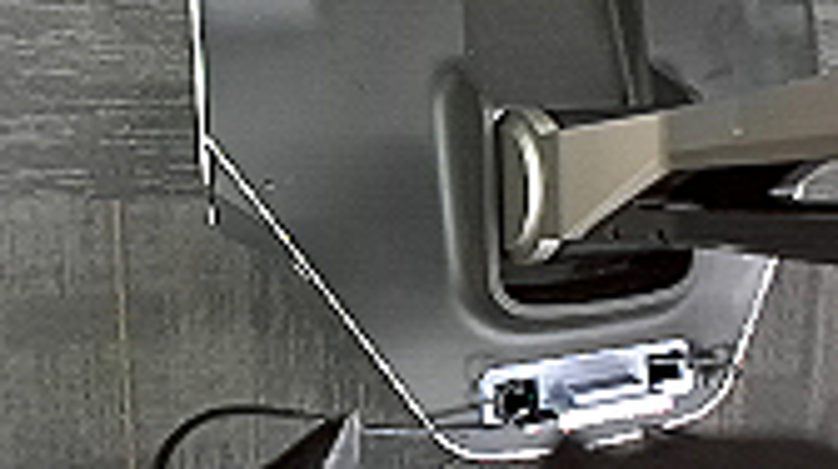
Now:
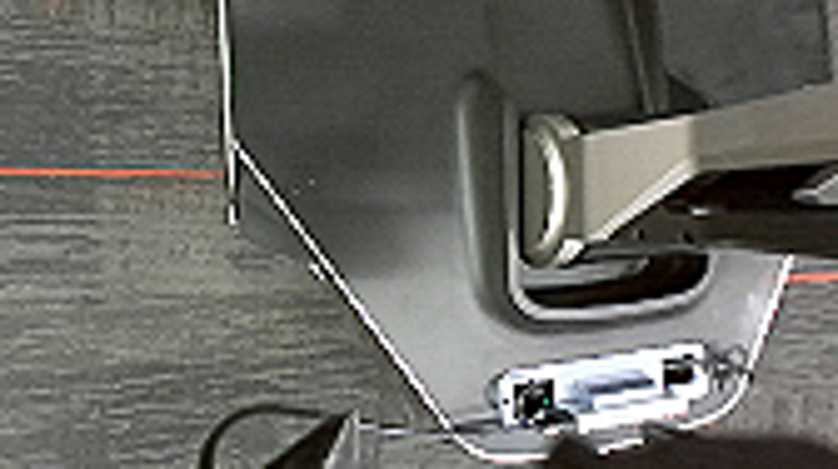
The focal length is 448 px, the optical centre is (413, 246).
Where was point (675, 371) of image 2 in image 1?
[663, 366]
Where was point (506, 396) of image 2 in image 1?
[486, 395]
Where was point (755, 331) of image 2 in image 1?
[740, 327]
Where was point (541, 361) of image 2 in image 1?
[523, 359]
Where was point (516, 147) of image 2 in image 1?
[493, 143]
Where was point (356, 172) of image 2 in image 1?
[333, 169]
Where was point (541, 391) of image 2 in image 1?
[521, 390]
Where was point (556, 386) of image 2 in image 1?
[538, 385]
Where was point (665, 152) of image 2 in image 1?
[639, 149]
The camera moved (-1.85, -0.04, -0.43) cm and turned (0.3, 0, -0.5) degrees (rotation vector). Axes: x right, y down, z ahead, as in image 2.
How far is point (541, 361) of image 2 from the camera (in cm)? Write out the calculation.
Same point in image 1: (523, 359)
Lens distortion: small
Corrected for the turn = (523, 359) rotated by (-0.3, 0, 0.5) degrees = (522, 362)
Disparity in x = 522 - 541 = -19 px
Pixels from centre = 522 - 413 = 109 px
Depth = (focal length × move right - pixels from centre × move ahead) / disparity = (448 × (-1.85) - 109 × (-0.43)) / (-19) = (-828.8 - (-46.87)) / (-19) = -781.93 / (-19) = 41.2 cm
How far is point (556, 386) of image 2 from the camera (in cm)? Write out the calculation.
Same point in image 1: (538, 385)
Lens distortion: small
Corrected for the turn = (538, 385) rotated by (-0.3, 0, 0.5) degrees = (537, 389)
Disparity in x = 537 - 556 = -19 px
Pixels from centre = 537 - 413 = 124 px
Depth = (focal length × move right - pixels from centre × move ahead) / disparity = (448 × (-1.85) - 124 × (-0.43)) / (-19) = (-828.8 - (-53.32)) / (-19) = -775.48 / (-19) = 40.8 cm
